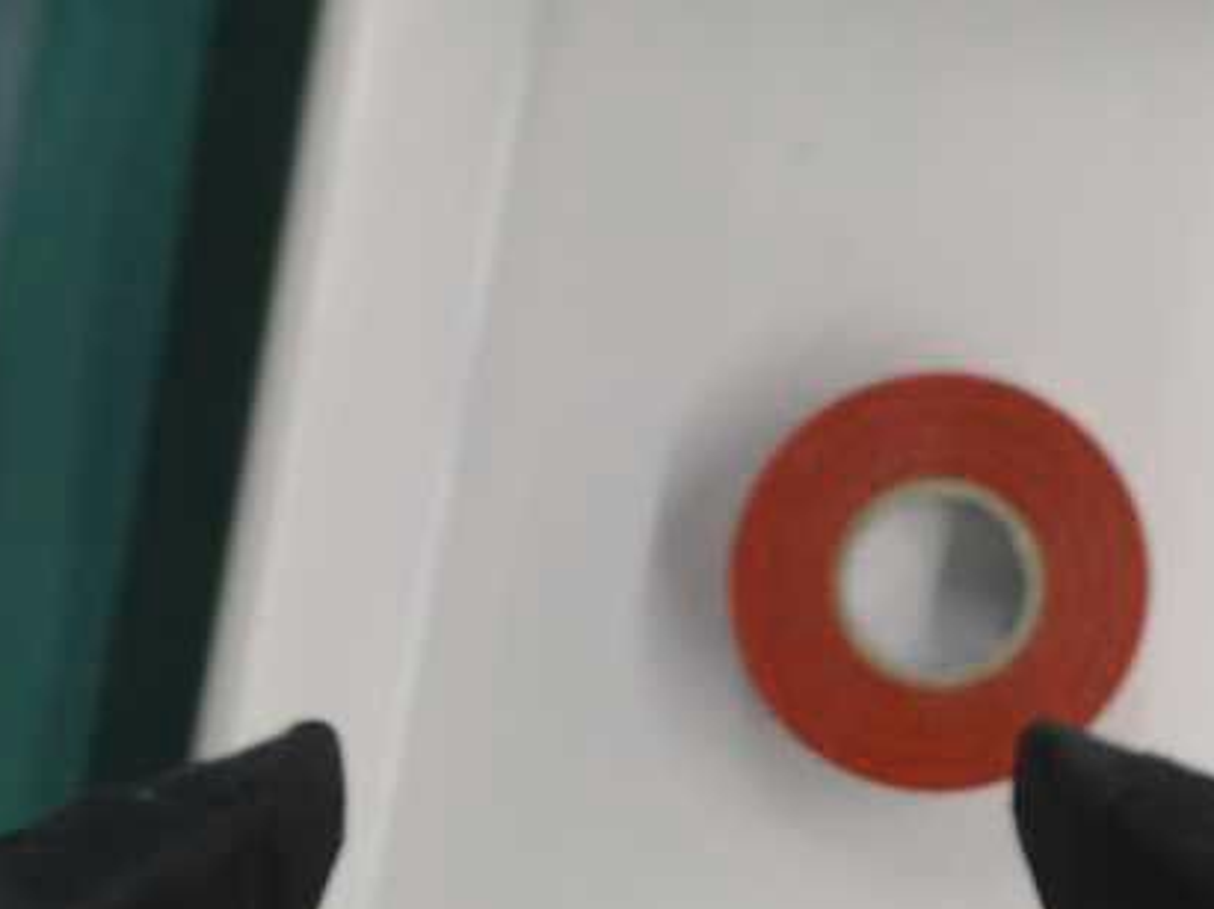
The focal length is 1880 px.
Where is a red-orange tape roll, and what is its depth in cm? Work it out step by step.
Location: (972, 430)
Endpoints: (763, 695), (1108, 461)
Span in pixels = √((1108 - 763)² + (695 - 461)²) = 417 px
Real span ≈ 7.3 cm
Depth = focal length × real span / span in pixels = 1880 × 7.3 / 417 = 32.9 cm
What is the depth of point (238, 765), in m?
0.147
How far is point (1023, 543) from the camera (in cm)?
33.1
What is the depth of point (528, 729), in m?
0.367
